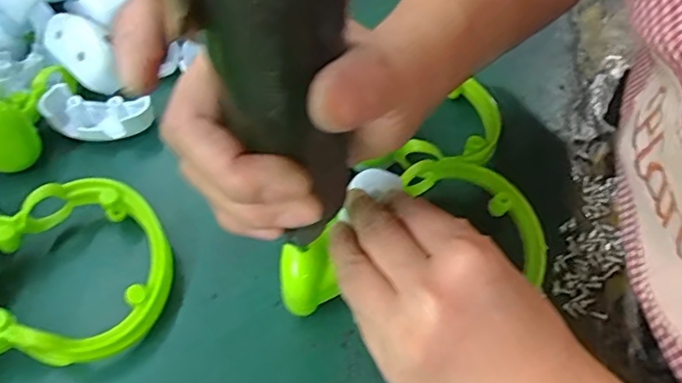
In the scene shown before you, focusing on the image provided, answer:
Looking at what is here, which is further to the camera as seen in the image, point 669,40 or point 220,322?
point 220,322

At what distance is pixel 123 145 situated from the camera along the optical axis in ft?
1.188

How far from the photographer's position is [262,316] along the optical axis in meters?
0.300

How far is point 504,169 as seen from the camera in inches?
14.04

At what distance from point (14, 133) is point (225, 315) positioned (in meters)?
0.165

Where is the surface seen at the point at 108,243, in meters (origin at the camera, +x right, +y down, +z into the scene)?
(-0.135, 0.030, 0.326)

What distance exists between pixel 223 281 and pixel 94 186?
0.297ft

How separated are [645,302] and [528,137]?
0.476 feet

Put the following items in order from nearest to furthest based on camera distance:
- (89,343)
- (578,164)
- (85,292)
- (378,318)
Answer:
(378,318) < (89,343) < (85,292) < (578,164)

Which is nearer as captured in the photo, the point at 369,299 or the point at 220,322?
the point at 369,299

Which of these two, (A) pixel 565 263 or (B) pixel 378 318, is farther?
(A) pixel 565 263

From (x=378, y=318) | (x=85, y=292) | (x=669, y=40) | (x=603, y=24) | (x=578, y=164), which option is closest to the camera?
(x=669, y=40)

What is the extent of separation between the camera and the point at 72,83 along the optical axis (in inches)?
14.42

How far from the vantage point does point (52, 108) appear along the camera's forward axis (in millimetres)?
358

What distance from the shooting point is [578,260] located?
1.029ft

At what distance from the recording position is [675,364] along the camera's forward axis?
9.44 inches

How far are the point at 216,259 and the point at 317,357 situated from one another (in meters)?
0.081

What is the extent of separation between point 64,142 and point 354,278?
0.230 meters

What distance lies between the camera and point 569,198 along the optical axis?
0.339m

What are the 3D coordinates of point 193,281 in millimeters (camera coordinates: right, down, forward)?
(-81, 50, 309)

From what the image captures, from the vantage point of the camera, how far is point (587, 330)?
0.294m

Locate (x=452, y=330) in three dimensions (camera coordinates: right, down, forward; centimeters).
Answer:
(4.0, 5.0, 20.3)

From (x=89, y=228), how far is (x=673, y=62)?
0.995 ft
